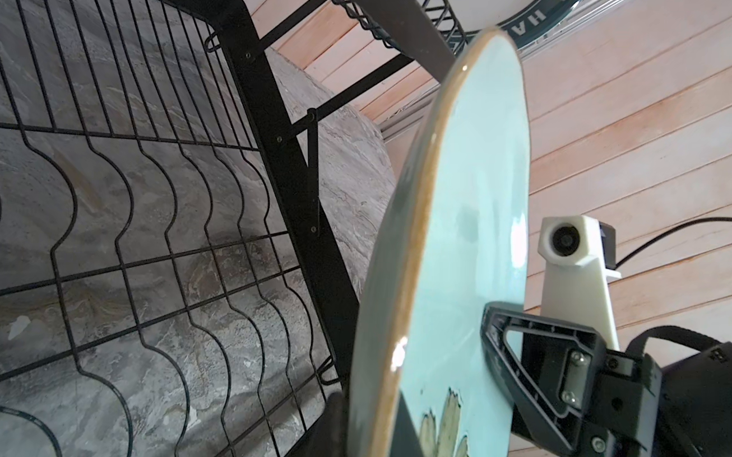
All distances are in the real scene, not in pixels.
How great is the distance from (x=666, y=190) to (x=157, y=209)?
75.0 centimetres

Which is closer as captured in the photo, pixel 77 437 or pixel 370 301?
pixel 370 301

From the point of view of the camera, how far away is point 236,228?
0.367 metres

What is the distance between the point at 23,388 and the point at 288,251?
242 millimetres

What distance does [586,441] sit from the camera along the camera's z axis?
20.9cm

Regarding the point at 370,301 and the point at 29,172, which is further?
the point at 29,172

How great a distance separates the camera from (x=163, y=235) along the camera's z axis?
0.974 ft

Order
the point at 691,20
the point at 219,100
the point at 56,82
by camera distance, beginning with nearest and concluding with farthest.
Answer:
1. the point at 56,82
2. the point at 219,100
3. the point at 691,20

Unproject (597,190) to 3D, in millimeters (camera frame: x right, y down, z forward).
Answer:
(420, -66, 677)

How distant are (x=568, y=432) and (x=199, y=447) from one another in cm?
23.5

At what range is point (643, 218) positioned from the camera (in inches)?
25.23

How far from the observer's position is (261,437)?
0.313 m

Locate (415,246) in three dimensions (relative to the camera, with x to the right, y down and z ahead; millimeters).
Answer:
(10, 3, 74)

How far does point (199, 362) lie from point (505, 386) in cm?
21.6

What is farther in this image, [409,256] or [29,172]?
[29,172]

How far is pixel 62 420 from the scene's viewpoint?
21.4cm

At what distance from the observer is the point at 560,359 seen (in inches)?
8.87

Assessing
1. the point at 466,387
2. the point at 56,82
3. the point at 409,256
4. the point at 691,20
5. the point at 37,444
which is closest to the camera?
the point at 409,256

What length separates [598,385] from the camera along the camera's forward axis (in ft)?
0.726

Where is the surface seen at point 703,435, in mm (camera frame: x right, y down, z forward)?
(210, 119, 243)

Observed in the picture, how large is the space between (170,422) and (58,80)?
238 mm

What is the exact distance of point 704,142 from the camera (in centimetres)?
60.8
